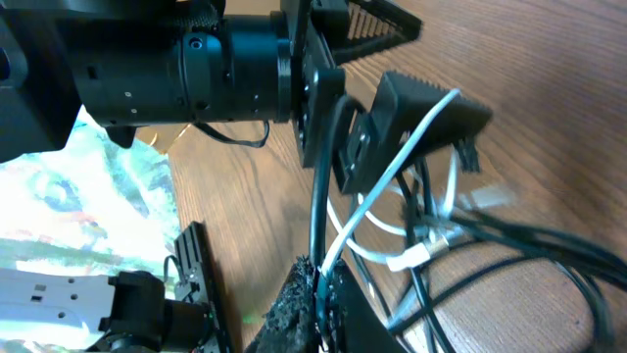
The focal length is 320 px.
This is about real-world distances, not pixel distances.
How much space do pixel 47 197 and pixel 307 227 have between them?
787 mm

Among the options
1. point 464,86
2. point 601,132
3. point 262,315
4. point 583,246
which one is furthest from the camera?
point 262,315

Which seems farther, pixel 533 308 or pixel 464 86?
pixel 464 86

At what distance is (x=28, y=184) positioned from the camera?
2.591 ft

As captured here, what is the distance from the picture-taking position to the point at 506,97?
352 millimetres

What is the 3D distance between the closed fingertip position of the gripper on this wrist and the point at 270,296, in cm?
36.2

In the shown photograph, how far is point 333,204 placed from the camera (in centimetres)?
43.1

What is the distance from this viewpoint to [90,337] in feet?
1.041

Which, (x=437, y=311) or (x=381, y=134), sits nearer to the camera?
(x=381, y=134)

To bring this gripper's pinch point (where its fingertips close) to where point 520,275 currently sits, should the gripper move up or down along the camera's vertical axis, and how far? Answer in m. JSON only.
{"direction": "down", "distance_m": 0.052}

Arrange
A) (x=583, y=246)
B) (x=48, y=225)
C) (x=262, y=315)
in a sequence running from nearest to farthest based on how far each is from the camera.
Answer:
(x=583, y=246) < (x=262, y=315) < (x=48, y=225)

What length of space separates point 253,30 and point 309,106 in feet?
0.153

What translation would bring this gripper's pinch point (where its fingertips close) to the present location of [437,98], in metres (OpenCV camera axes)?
(0.057, -0.069, 0.046)

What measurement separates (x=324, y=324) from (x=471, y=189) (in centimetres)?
31.3

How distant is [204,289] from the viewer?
47.4 centimetres

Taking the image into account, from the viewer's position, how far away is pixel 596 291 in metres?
0.242

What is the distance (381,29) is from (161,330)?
39.8cm

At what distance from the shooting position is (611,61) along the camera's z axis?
1.000 feet

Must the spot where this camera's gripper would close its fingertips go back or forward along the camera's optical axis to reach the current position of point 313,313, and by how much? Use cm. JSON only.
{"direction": "back", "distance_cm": 2.5}

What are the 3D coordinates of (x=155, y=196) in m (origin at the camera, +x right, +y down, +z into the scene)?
(-0.468, 0.065, 0.953)

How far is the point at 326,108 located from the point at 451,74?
0.335m

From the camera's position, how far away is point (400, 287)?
1.088 feet

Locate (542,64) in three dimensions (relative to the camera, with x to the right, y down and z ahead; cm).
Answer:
(25.3, -12.1, 34.4)

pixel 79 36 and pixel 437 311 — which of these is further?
pixel 437 311

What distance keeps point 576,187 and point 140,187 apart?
970mm

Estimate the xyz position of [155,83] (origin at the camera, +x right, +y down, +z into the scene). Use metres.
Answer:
(-0.072, -0.042, 0.147)

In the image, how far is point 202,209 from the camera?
2.056 feet
